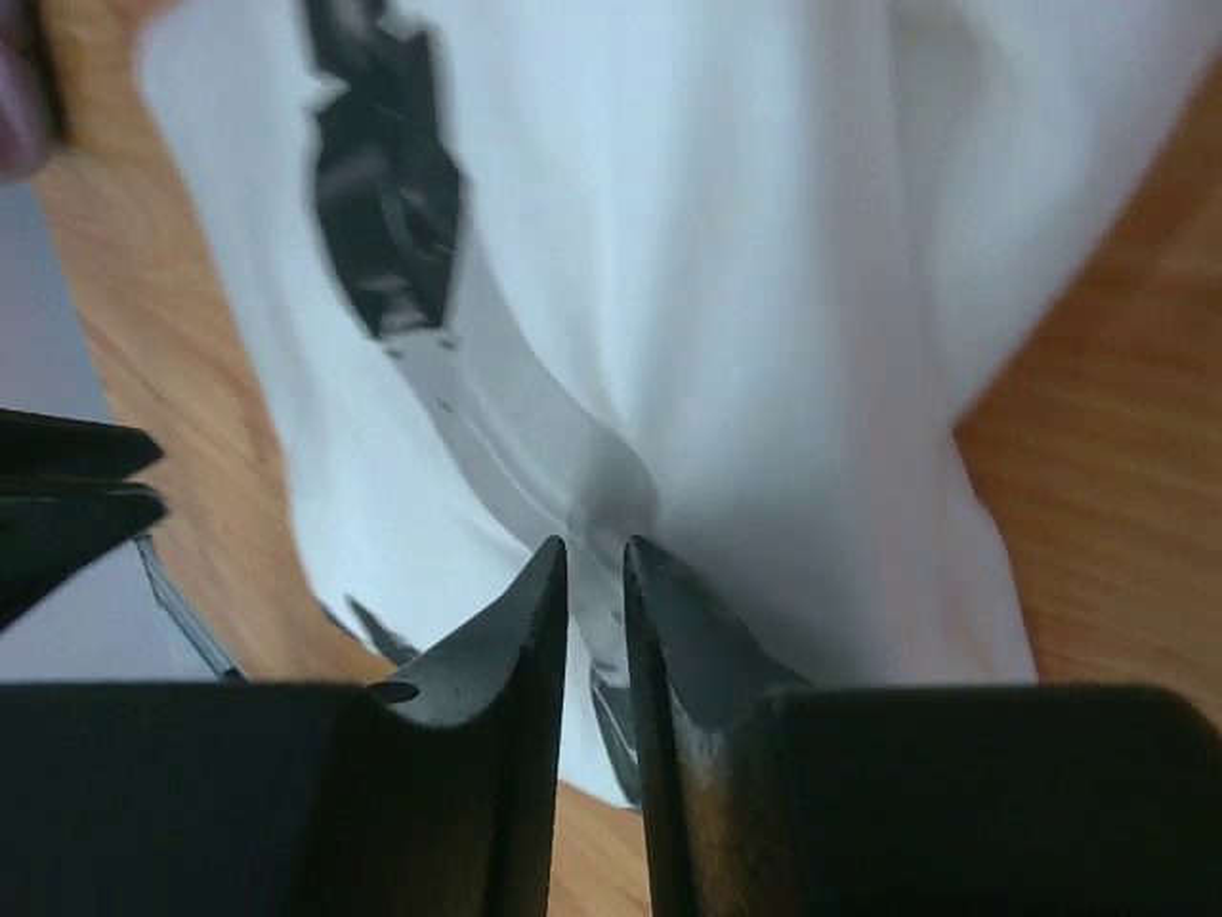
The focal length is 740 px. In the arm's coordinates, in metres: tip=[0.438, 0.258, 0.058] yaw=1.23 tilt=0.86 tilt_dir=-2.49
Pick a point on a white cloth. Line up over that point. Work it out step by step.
White cloth: at (774, 224)
Spot straight below the gripper: (619, 543)
Offset right in the image ≈ 0.028 m
Offset up in the image ≈ 0.066 m
Image right, in the arm's axes = (cos(yaw), sin(yaw)) = (cos(1.23), sin(1.23)) = (0.334, 0.942)
Image up, in the arm's axes = (-sin(yaw), cos(yaw)) = (-0.942, 0.334)
Move = offset right · image right + offset up · image up = 0.028 · (0.334, 0.942) + 0.066 · (-0.942, 0.334) = (-0.053, 0.048) m
Goal = tip + move = (0.438, 0.258) + (-0.053, 0.048) = (0.385, 0.306) m
Distance to move = √((-0.053)² + 0.048²) = 0.072 m
Lined up to begin with (within 0.02 m)? 0.072 ≥ 0.02, so no
